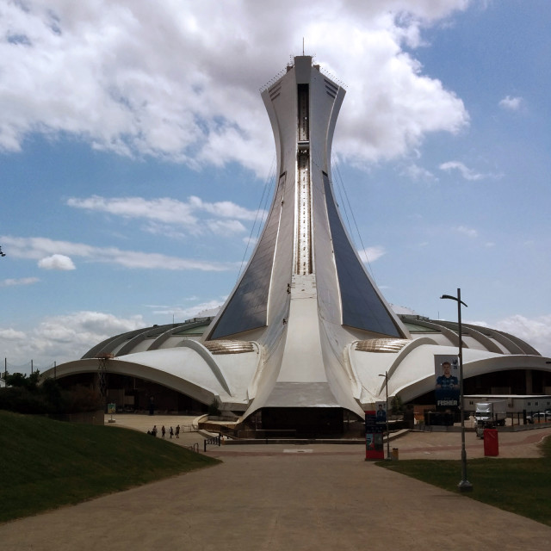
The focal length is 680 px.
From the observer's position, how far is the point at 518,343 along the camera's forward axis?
67875mm

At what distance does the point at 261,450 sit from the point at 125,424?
1308cm

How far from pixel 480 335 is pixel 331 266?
62.2 ft

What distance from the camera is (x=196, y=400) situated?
156ft

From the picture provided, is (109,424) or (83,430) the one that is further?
(109,424)

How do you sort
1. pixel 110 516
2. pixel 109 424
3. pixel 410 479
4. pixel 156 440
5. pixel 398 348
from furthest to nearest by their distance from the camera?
pixel 398 348, pixel 109 424, pixel 156 440, pixel 410 479, pixel 110 516

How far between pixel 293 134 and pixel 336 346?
22710mm

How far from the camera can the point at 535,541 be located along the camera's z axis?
8320mm

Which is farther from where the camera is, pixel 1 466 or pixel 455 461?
pixel 455 461

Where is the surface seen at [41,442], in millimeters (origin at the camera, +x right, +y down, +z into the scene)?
(-4798, 3420, 14047)

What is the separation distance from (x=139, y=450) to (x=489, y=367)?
3569 centimetres

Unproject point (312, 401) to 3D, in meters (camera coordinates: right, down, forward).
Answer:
(1.99, 6.69, 36.28)

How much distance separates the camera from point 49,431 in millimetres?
15062

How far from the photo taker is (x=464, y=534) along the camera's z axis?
347 inches

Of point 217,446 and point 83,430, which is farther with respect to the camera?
point 217,446

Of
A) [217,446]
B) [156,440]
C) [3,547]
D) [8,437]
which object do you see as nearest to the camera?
[3,547]

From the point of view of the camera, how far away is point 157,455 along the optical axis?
18500mm

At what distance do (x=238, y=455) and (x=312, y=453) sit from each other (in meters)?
3.11

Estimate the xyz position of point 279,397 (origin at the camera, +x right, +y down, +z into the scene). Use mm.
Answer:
(208, 6542, 36750)

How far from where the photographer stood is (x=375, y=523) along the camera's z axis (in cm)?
962

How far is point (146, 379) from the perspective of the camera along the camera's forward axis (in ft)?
158

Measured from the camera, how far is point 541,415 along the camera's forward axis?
155 ft

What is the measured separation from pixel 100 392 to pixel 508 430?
2767cm
